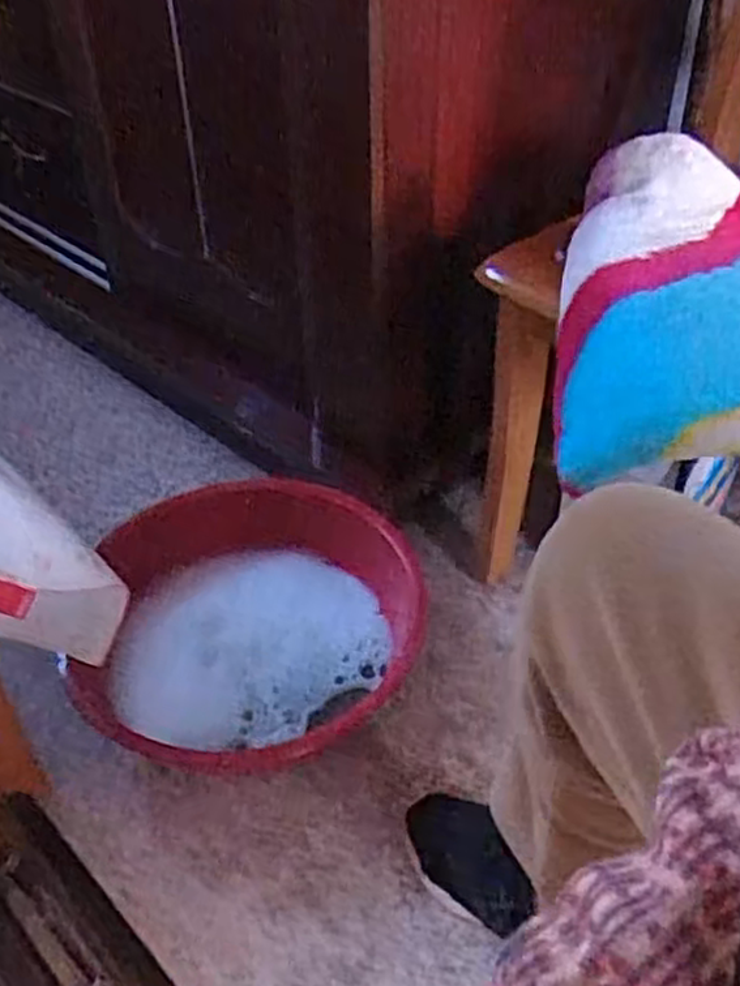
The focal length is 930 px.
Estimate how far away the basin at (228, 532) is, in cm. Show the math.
Opposite edges: (68, 661), (413, 661)
Actual size ~ 39.5 cm
Size in pixels = 413 - 68 = 345 px
Depth = focal length * actual size / size in pixels = 930 * 39.5 / 345 = 106.5 cm
